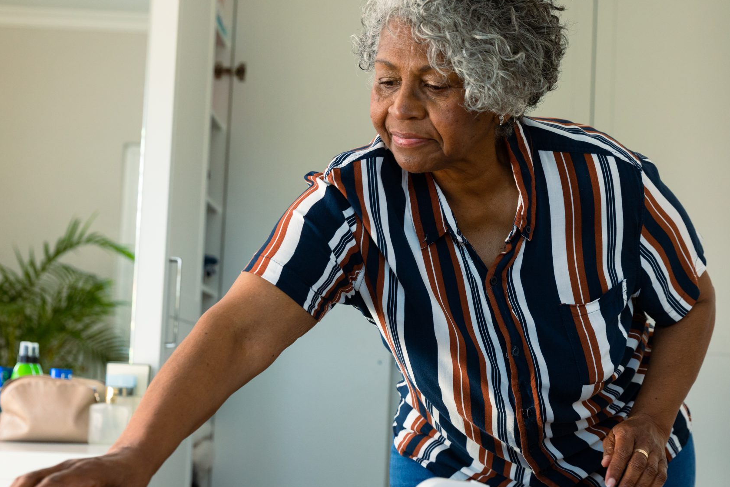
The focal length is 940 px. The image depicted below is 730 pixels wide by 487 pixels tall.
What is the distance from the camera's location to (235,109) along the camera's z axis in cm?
312

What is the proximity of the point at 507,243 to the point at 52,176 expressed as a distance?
187 cm

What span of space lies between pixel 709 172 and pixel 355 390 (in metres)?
1.34

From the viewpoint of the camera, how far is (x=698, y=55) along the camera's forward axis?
302 cm

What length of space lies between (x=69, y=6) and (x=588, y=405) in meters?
2.08

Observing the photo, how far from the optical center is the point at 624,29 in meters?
3.06

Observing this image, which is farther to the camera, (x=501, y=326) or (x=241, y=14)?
(x=241, y=14)

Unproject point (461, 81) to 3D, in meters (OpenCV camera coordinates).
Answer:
(0.11, -0.19, 1.08)

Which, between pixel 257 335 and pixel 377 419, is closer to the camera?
pixel 257 335

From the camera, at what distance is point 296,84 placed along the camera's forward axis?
3100 millimetres

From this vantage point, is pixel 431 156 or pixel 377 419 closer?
pixel 431 156

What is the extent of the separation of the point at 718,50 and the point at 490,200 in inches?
84.7

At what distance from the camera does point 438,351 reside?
3.91 feet

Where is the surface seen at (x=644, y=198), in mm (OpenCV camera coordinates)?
(361, -59, 1196)

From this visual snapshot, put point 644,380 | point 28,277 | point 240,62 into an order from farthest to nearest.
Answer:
point 240,62, point 28,277, point 644,380

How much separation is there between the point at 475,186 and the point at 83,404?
4.96 ft

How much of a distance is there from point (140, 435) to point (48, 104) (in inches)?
79.7

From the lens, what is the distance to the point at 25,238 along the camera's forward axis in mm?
2662

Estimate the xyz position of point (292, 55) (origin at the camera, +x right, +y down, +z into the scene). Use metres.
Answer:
(-0.23, -0.61, 3.10)

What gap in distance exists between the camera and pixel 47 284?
2.66 meters

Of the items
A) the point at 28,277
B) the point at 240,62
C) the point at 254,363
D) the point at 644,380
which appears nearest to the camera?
the point at 254,363

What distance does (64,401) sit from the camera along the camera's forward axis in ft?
7.64

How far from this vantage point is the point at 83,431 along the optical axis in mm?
2356
